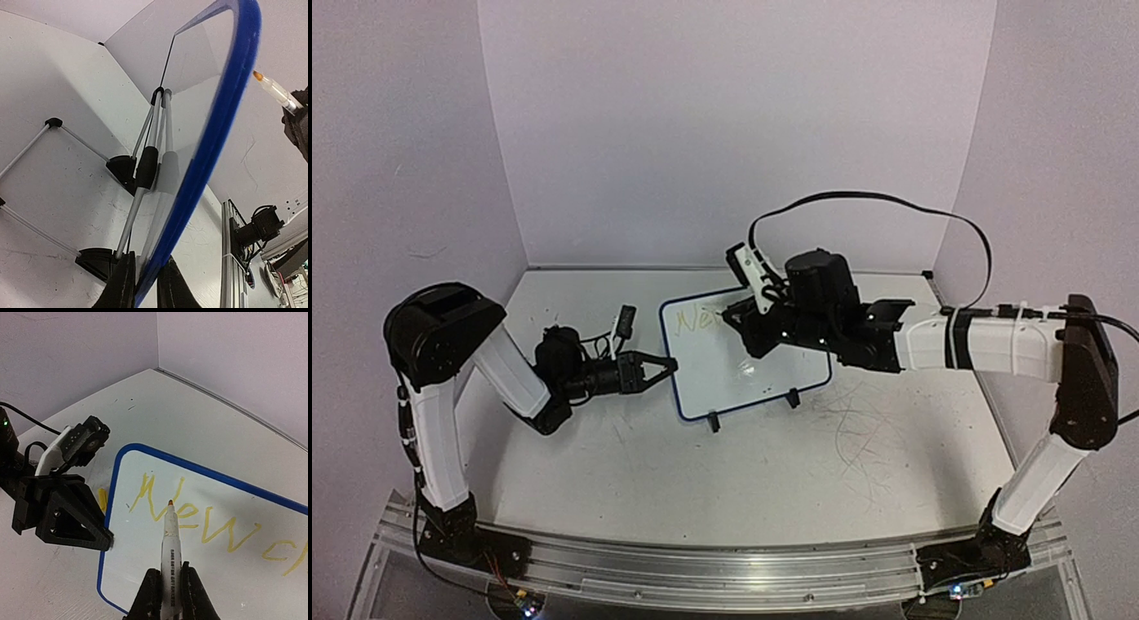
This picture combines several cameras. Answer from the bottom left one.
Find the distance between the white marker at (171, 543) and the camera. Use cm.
10.0 cm.
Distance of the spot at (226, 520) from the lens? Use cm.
15.9 cm.
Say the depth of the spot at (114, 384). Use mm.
657 mm.
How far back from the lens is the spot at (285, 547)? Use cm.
14.1 cm.
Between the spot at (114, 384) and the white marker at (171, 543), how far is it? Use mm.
643 mm.
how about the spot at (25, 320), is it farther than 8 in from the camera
Yes.
